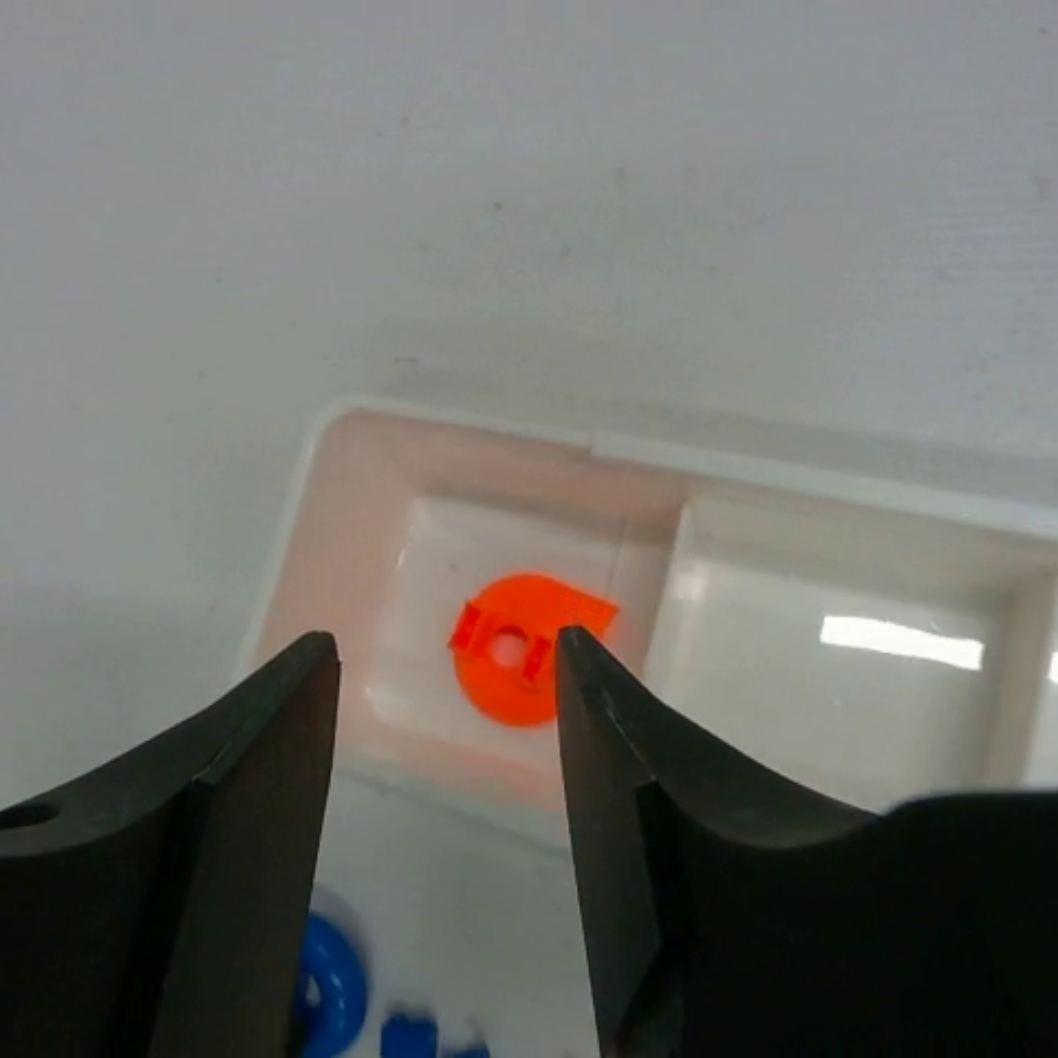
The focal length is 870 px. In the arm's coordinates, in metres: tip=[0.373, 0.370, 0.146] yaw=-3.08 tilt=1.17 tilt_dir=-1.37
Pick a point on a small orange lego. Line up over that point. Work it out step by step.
Small orange lego: pixel (508, 627)
Going straight down, the gripper lands at: (592, 702)
Gap right in the image ≈ -0.023 m
Gap up in the image ≈ 0.022 m
Image right, in the arm's axes = (cos(yaw), sin(yaw)) = (cos(-3.08), sin(-3.08)) = (-0.998, -0.062)
Image up, in the arm's axes = (-sin(yaw), cos(yaw)) = (0.062, -0.998)
Move = gap right * image right + gap up * image up = -0.023 * (-0.998, -0.062) + 0.022 * (0.062, -0.998) = (0.024, -0.021) m
New position = tip + move = (0.373, 0.370) + (0.024, -0.021) = (0.397, 0.349) m
Length of the move = sqrt(0.024^2 + (-0.021)^2) = 0.032 m
Lined up before moving (within 0.02 m)? 0.032 >= 0.02, so no
